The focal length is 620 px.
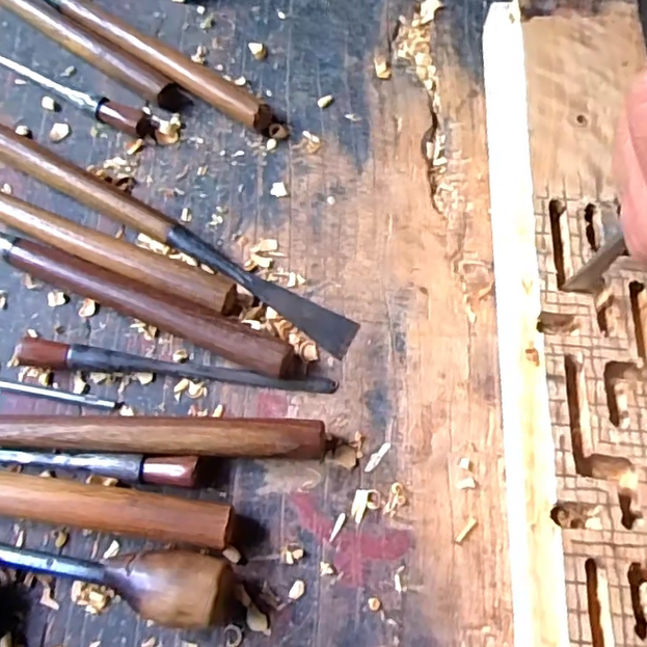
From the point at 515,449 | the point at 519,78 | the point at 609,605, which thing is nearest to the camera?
the point at 609,605

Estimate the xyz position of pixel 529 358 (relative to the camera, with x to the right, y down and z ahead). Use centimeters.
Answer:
(9.2, 1.6, 28.3)

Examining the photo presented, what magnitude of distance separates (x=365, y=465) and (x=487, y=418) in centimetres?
6.2

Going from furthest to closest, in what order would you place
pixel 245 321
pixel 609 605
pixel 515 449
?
pixel 245 321 → pixel 515 449 → pixel 609 605

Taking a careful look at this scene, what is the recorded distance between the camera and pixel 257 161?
34.8 centimetres

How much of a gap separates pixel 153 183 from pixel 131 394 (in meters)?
0.121

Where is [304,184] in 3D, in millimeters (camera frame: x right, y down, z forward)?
(-10, -77, 342)

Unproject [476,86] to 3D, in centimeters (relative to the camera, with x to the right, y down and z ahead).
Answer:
(9.0, -14.0, 36.9)

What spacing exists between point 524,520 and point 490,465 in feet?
0.112

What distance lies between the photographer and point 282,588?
0.881 ft

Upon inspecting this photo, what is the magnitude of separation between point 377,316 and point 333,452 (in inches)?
2.82

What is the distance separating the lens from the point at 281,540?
0.276m

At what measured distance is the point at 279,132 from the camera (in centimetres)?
35.2

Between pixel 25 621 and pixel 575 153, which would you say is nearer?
pixel 25 621

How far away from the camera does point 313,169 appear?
0.346m

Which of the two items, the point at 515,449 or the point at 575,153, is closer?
the point at 515,449

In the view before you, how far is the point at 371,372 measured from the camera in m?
0.303

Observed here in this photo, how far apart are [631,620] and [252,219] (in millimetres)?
246

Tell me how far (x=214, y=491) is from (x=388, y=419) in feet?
0.286

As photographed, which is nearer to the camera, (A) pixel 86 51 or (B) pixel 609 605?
(B) pixel 609 605

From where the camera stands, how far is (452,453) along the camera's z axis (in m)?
0.290

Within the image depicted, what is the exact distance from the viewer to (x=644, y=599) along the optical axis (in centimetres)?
24.5

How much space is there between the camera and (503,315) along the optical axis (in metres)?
0.306
